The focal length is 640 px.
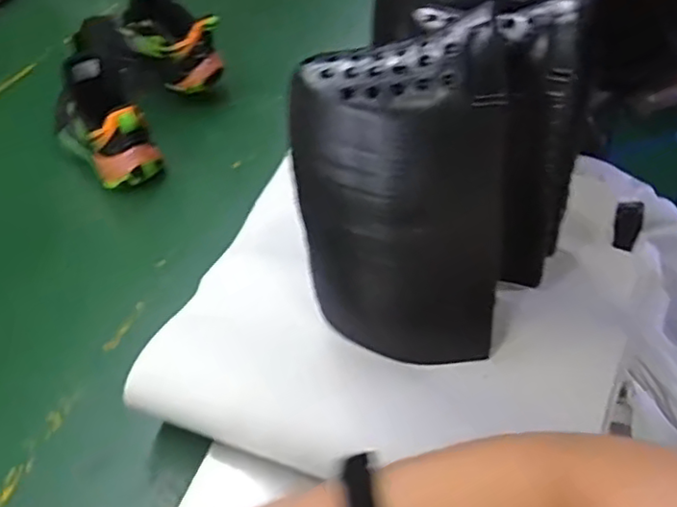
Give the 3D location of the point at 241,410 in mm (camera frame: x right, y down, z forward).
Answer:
(-80, 130, 537)

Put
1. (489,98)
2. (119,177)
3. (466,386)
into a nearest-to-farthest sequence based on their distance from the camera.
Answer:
(489,98) < (466,386) < (119,177)

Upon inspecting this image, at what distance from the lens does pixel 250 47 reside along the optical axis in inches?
60.16

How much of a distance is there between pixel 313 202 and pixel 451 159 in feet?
0.35

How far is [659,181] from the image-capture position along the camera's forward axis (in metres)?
1.46

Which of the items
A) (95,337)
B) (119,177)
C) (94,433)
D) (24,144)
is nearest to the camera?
(94,433)

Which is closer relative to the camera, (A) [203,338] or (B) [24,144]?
(A) [203,338]

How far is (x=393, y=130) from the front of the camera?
41.3cm

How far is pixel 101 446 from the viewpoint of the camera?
22.61 inches

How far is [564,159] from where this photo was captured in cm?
48.8

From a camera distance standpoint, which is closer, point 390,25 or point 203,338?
point 203,338

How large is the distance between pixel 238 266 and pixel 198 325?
6.5 cm

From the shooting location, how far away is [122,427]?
1.914 feet

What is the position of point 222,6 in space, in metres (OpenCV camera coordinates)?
(-0.271, -0.581, 1.498)

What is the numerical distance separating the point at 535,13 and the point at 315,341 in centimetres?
31.5

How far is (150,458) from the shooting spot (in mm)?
564

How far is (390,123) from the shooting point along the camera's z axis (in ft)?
1.35

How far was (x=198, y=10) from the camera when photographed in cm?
151.6

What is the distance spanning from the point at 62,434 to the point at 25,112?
681mm

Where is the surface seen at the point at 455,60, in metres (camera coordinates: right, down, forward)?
(0.072, -0.119, 0.388)

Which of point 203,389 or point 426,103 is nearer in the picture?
point 426,103

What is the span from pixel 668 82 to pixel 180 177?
3.061ft

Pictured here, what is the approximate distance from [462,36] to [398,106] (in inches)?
2.25
